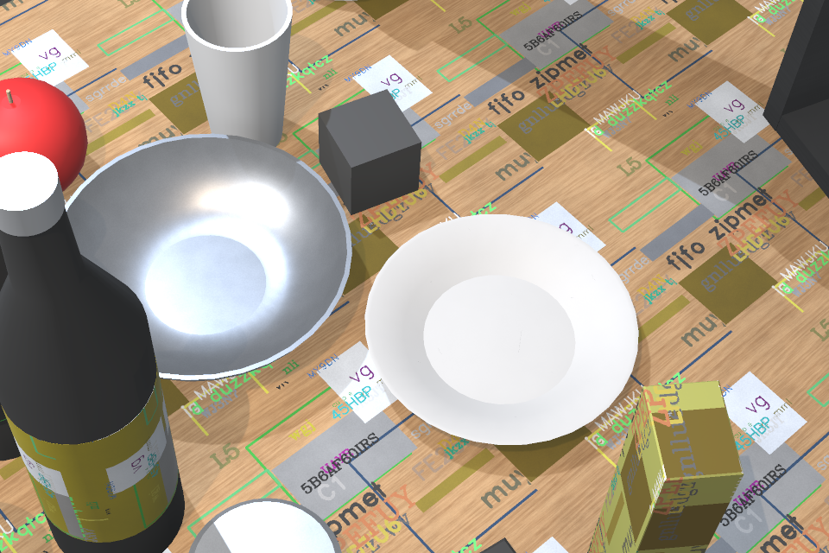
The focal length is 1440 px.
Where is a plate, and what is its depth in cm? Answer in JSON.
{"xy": [501, 329], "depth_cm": 89.8}
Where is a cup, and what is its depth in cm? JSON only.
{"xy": [243, 73], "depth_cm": 89.1}
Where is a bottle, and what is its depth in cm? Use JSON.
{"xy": [80, 379], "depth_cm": 64.4}
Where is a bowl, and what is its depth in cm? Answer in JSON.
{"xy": [217, 249], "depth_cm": 92.4}
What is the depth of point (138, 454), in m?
0.713
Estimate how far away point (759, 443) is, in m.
0.864
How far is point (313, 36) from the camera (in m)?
1.038
